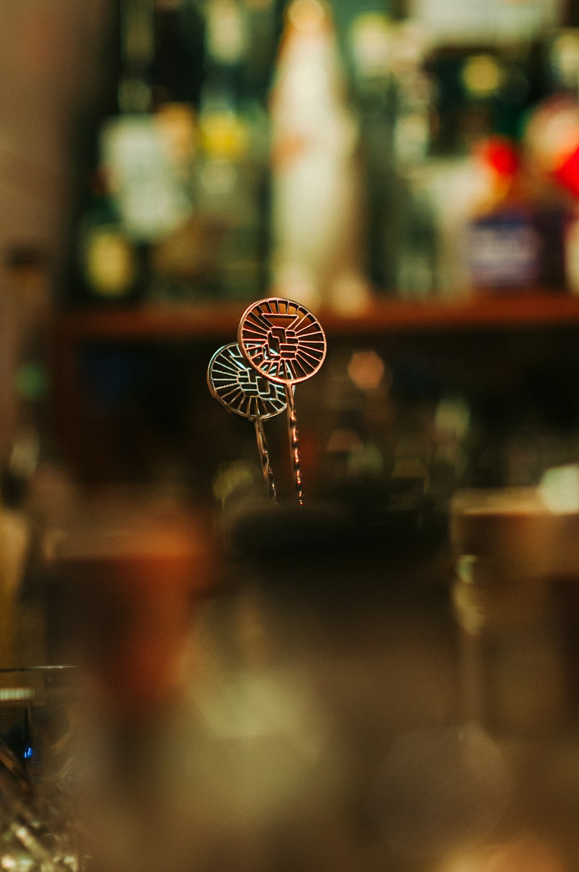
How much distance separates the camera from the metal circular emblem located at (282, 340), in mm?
~360 mm
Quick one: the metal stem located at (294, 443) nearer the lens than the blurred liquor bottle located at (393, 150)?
Yes
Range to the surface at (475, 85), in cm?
~120.7 cm
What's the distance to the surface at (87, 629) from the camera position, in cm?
~69.5 cm
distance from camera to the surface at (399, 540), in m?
~0.958 m
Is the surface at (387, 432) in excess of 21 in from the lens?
Yes
